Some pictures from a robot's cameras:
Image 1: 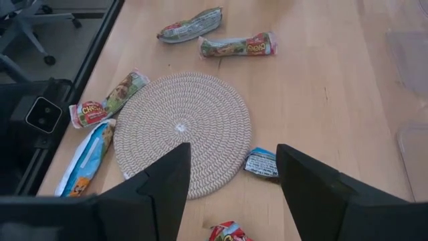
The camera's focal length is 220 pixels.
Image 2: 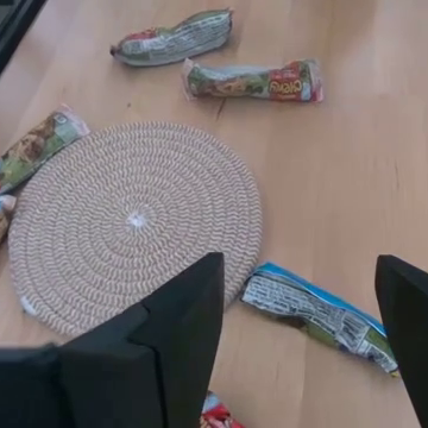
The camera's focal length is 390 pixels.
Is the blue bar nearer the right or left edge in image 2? right
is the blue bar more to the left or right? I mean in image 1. left
